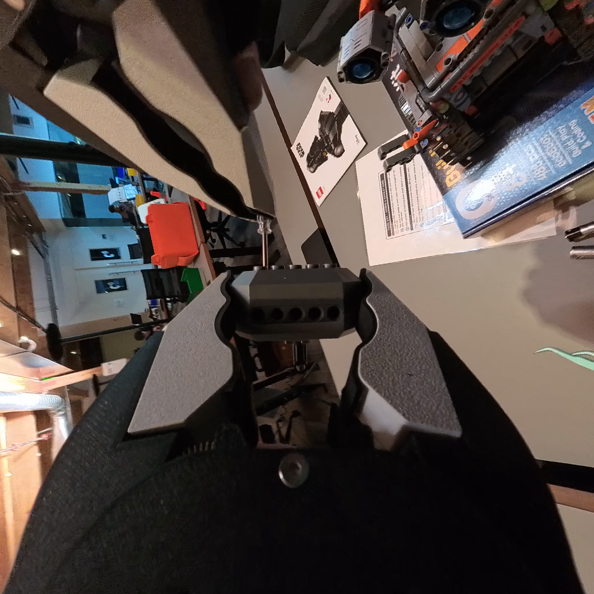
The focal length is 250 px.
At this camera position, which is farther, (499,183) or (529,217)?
(529,217)

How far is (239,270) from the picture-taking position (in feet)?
7.530

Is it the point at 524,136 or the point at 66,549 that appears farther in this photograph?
the point at 524,136

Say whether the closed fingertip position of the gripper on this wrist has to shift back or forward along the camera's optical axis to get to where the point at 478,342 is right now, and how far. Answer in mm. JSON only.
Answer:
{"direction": "forward", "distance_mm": 234}

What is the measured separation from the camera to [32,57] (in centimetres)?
8.1

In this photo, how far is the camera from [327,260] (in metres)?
0.632

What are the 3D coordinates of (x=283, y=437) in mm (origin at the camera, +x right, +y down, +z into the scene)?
(-143, 1487, 2642)

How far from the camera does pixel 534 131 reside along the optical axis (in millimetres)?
259

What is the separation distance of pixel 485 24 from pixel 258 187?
0.762 feet

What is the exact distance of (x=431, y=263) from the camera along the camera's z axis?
42.4 centimetres

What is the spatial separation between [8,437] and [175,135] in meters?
6.241

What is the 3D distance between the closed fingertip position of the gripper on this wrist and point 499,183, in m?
0.297

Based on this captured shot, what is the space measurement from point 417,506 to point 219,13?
0.423ft

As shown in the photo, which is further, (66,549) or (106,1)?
(106,1)

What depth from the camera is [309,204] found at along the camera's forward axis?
0.657 meters

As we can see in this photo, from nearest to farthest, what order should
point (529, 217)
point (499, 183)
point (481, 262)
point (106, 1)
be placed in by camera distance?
point (106, 1) < point (499, 183) < point (529, 217) < point (481, 262)

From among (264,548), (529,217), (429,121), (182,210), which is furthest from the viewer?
(182,210)

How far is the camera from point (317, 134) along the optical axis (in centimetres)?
58.7

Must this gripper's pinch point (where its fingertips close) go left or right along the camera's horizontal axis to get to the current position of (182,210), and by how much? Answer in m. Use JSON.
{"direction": "left", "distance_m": 0.866}

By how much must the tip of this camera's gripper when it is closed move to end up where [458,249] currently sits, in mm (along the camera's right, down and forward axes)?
(250, -58, 236)

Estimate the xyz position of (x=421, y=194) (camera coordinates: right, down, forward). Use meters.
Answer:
(0.209, -0.172, 0.417)

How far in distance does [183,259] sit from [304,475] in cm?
210.2

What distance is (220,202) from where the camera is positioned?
135mm

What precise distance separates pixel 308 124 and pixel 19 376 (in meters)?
6.133

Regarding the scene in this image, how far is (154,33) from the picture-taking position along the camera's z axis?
7.1 cm

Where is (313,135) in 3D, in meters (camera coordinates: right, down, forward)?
(0.039, -0.388, 0.599)

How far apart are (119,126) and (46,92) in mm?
24
